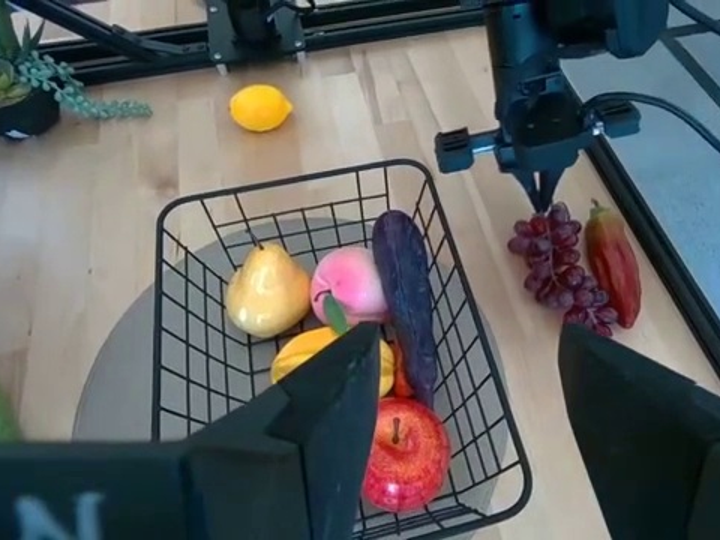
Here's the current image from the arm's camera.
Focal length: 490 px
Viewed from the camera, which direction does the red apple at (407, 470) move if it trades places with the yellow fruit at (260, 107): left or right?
Left.

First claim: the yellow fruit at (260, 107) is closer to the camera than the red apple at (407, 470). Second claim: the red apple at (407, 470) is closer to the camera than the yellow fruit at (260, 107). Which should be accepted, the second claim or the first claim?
The second claim.

